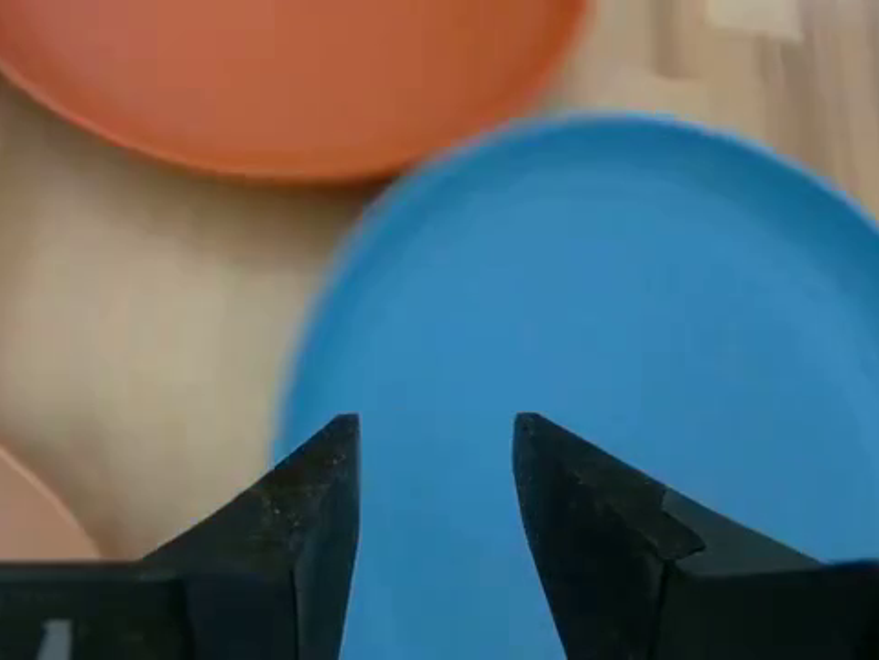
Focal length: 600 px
Could you estimate how far the blue plate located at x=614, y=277 is from the fingertips of the gripper?
A) 100 millimetres B) 151 millimetres

A

